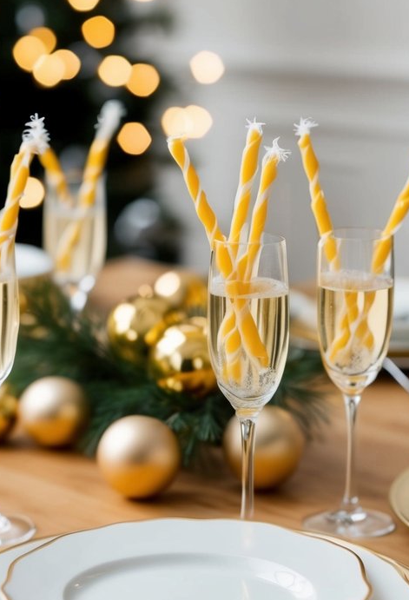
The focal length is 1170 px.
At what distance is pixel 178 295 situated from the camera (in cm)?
144

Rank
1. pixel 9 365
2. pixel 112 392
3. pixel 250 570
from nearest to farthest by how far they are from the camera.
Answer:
pixel 250 570 < pixel 9 365 < pixel 112 392

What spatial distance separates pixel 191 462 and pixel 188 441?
0.03m

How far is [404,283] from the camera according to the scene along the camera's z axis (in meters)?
1.67

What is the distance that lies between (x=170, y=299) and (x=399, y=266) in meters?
2.12

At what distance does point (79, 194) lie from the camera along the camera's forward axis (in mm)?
1486

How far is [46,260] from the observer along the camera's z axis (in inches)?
70.4

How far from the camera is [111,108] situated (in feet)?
4.42

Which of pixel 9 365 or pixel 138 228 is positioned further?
pixel 138 228

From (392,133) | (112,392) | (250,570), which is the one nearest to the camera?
(250,570)

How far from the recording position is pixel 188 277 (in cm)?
150

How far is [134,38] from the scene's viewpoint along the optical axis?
11.5 feet

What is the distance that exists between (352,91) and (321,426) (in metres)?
2.36

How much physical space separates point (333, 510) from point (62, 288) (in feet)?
1.79

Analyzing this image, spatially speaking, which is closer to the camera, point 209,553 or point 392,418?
point 209,553

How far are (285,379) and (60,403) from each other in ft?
0.77

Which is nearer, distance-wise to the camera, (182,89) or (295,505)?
(295,505)

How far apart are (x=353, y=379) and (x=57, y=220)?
0.59 m

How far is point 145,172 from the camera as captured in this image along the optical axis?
3462 mm

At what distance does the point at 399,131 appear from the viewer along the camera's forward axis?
11.1 ft

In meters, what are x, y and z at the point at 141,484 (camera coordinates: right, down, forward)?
(-0.06, 0.17, 1.07)

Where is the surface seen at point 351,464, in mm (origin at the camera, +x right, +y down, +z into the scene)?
(130, 145, 1034)

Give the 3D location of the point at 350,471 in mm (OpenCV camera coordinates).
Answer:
(129, 152, 1032)
